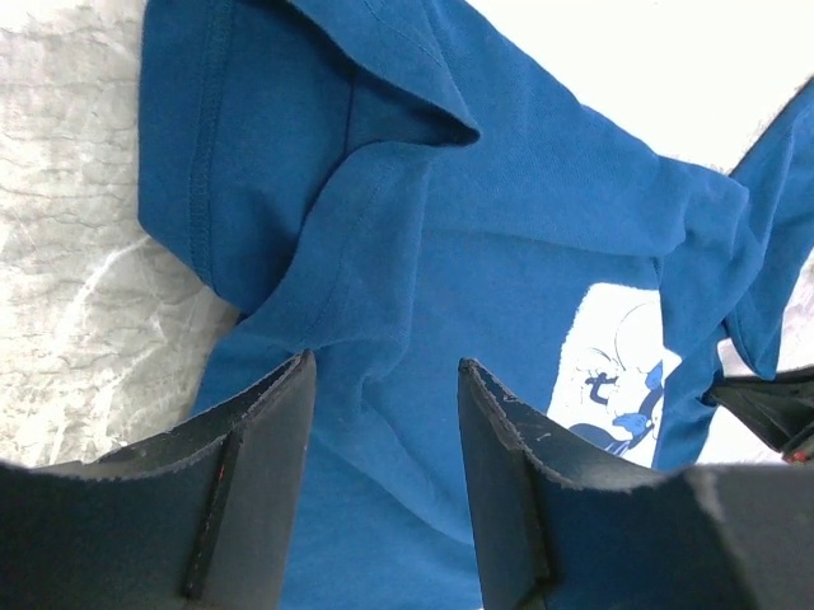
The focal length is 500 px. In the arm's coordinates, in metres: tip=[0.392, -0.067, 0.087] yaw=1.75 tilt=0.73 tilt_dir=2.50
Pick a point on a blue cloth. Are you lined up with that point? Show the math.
Blue cloth: at (405, 203)
Going straight down, the gripper lands at: (316, 309)
Offset right in the image ≈ 0.043 m
Offset up in the image ≈ 0.035 m
Image right, in the arm's axes = (cos(yaw), sin(yaw)) = (cos(1.75), sin(1.75)) = (-0.178, 0.984)
Image up, in the arm's axes = (-sin(yaw), cos(yaw)) = (-0.984, -0.178)
Move = offset right · image right + offset up · image up = 0.043 · (-0.178, 0.984) + 0.035 · (-0.984, -0.178) = (-0.042, 0.036) m
Target = tip + move = (0.392, -0.067) + (-0.042, 0.036) = (0.350, -0.031) m
Length of the move = √((-0.042)² + 0.036²) = 0.055 m
Lined up (within 0.02 m)? 0.055 ≥ 0.02, so no
